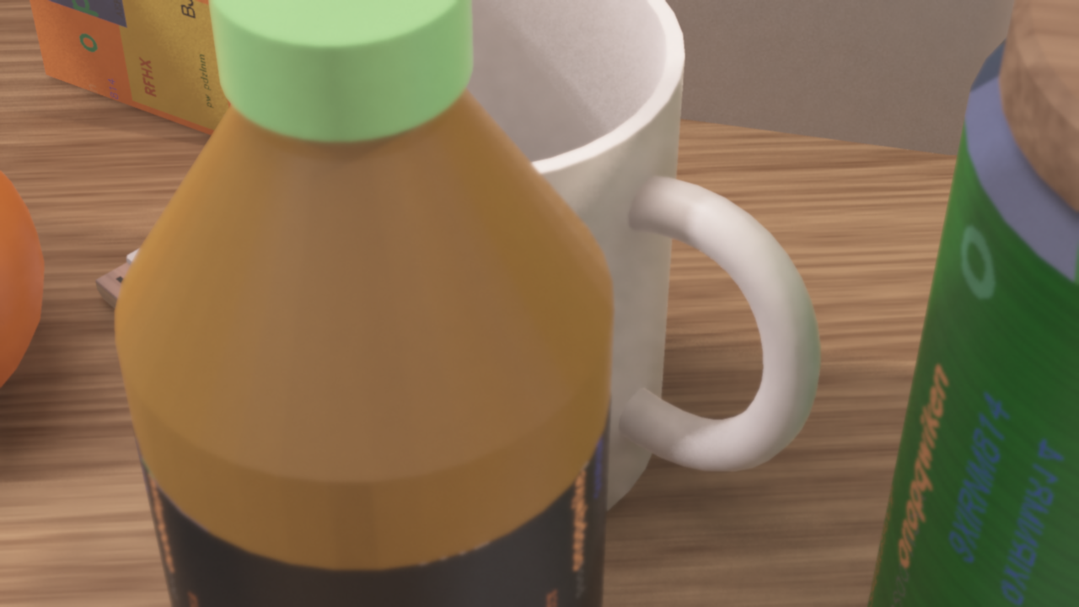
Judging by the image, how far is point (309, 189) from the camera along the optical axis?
0.21 m

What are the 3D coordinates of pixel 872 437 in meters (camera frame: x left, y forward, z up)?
(-0.069, 0.383, -0.028)

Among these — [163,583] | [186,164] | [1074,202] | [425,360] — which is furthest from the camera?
[186,164]

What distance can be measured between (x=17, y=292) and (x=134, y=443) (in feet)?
0.14

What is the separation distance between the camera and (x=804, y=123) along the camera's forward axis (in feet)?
1.50

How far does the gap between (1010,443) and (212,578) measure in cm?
11.4

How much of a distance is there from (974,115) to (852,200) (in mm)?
178

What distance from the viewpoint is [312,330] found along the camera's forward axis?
216 mm

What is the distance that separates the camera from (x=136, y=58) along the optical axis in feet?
1.49

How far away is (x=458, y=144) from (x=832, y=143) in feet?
0.83

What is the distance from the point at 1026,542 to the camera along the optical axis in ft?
0.89

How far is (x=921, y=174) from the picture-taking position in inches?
17.60

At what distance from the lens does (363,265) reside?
0.702 feet

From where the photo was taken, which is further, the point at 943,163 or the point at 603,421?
the point at 943,163

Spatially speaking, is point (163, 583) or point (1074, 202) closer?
point (1074, 202)

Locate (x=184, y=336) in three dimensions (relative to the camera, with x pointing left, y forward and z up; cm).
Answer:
(4.3, 22.4, -0.4)

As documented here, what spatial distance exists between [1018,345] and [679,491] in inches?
5.05

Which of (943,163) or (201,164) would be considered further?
(943,163)

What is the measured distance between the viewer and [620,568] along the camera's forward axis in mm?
357

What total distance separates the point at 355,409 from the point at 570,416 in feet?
0.10

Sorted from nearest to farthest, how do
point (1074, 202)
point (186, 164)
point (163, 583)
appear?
point (1074, 202) < point (163, 583) < point (186, 164)

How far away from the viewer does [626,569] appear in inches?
14.04

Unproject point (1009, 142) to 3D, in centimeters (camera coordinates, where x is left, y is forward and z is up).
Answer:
(-6.5, 25.3, 2.2)
